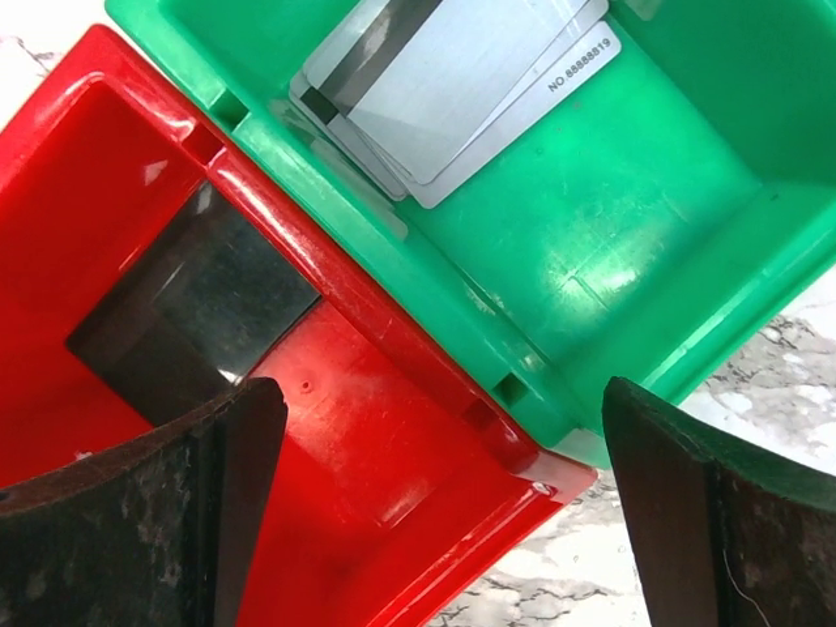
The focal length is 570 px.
Query: To get my fingers lined up with the pale credit card at 597,46, which way and how far do I move sideways?
a. right by 51 mm
b. left by 51 mm
Result: a
Query: Distance the end effector must still advance to come level with the pale credit card at 597,46?
a. 109 mm
b. 53 mm
c. 76 mm
Result: a
